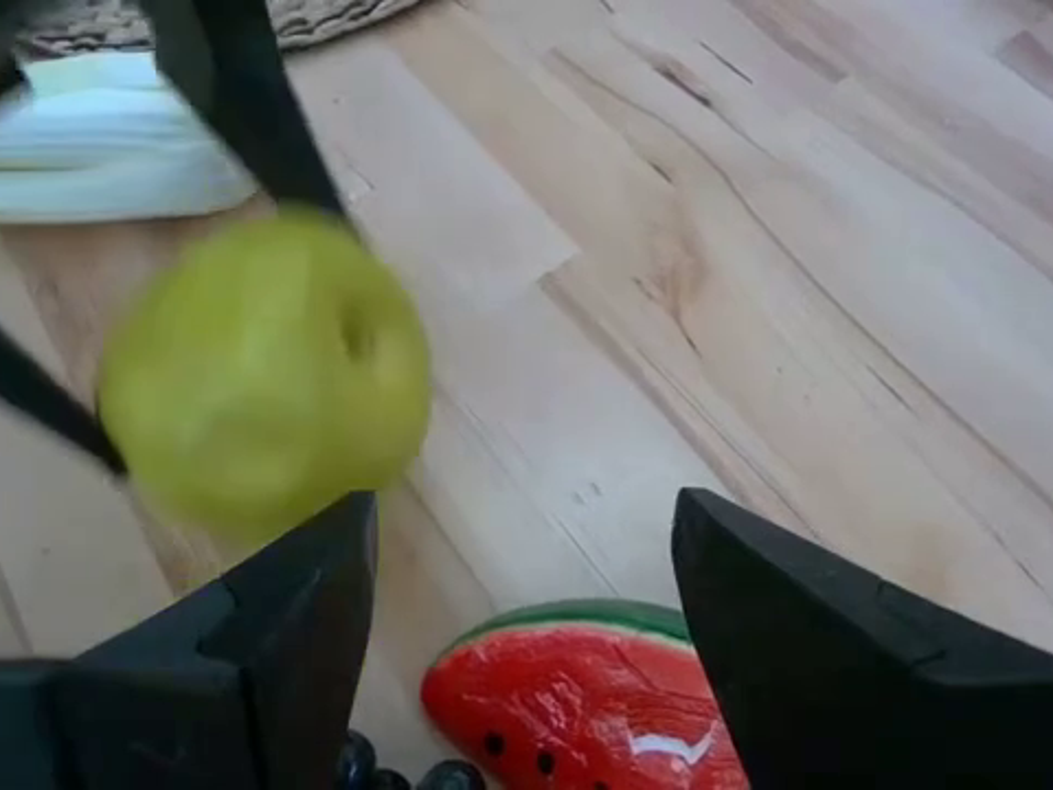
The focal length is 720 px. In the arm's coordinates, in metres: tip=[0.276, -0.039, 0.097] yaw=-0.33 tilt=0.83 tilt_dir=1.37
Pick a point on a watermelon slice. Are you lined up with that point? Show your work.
Watermelon slice: pixel (575, 692)
Where the gripper would land if it went straight down: (552, 607)
Offset right in the image: about 0.006 m
Offset up in the image: about -0.019 m
Image right, in the arm's axes = (cos(yaw), sin(yaw)) = (cos(-0.33), sin(-0.33)) = (0.946, -0.324)
Image up, in the arm's axes = (-sin(yaw), cos(yaw)) = (0.324, 0.946)
Move = offset right * image right + offset up * image up = 0.006 * (0.946, -0.324) + (-0.019) * (0.324, 0.946) = (0.000, -0.020) m
New position = tip + move = (0.276, -0.039) + (0.000, -0.020) = (0.276, -0.059) m
Length of the move = sqrt(0.000^2 + (-0.020)^2) = 0.02000 m
Lined up (within 0.02 m)? 0.02000 >= 0.02, so no
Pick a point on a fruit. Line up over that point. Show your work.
Fruit: pixel (268, 376)
Where the gripper would land if it went straight down: (552, 607)
Offset right in the image: about -0.051 m
Offset up in the image: about 0.034 m
Image right, in the arm's axes = (cos(yaw), sin(yaw)) = (cos(-0.33), sin(-0.33)) = (0.946, -0.324)
Image up, in the arm's axes = (-sin(yaw), cos(yaw)) = (0.324, 0.946)
Move = offset right * image right + offset up * image up = -0.051 * (0.946, -0.324) + 0.034 * (0.324, 0.946) = (-0.037, 0.049) m
New position = tip + move = (0.276, -0.039) + (-0.037, 0.049) = (0.239, 0.010) m
Length of the move = sqrt((-0.037)^2 + 0.049^2) = 0.061 m
Lined up already (within 0.02 m)? 0.061 >= 0.02, so no
